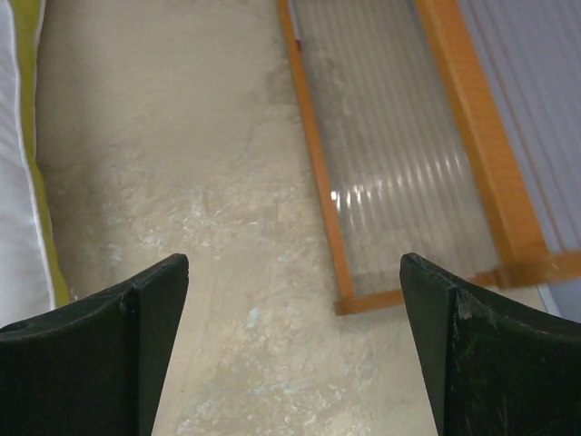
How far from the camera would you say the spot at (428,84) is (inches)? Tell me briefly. 14.2 inches.
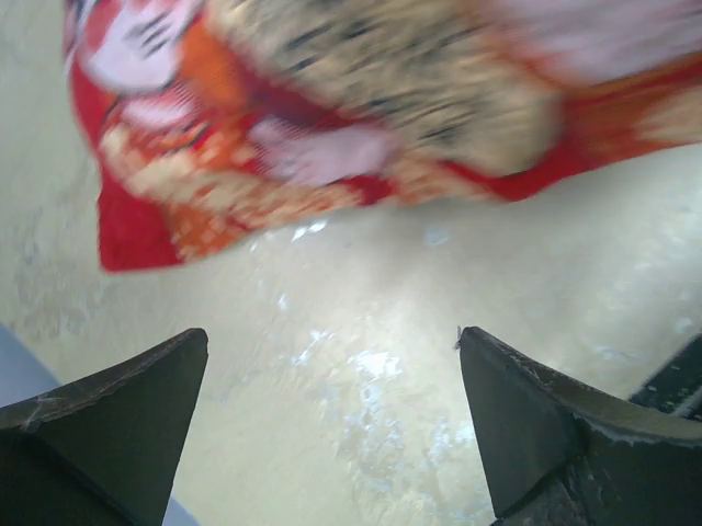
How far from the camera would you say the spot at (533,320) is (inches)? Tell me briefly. 12.3 inches.
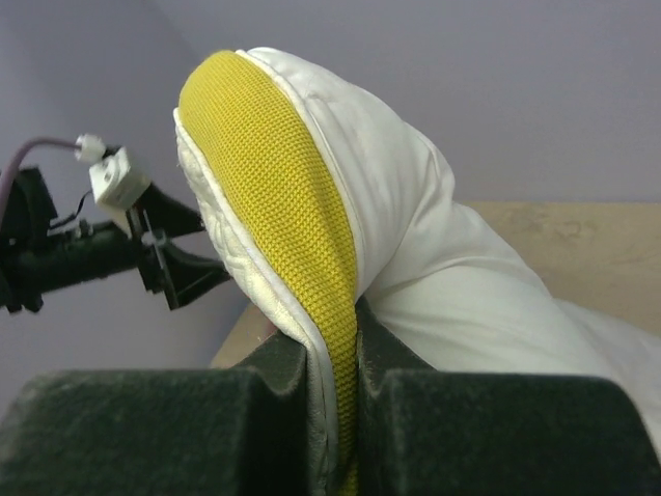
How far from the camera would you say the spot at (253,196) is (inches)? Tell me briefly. 3.9 inches.
